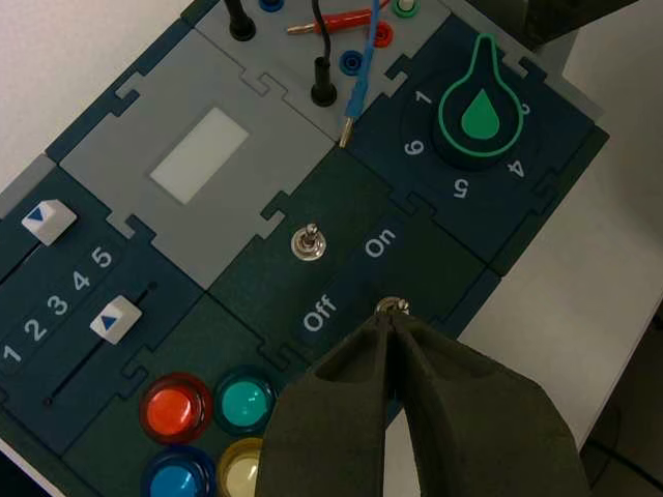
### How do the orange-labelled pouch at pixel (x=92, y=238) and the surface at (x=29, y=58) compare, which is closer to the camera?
This photo doesn't show any orange-labelled pouch.

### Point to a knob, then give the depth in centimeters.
(x=480, y=112), 21.3cm

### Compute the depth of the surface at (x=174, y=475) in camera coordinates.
20.9cm

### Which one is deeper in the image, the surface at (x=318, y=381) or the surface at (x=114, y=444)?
The surface at (x=114, y=444)

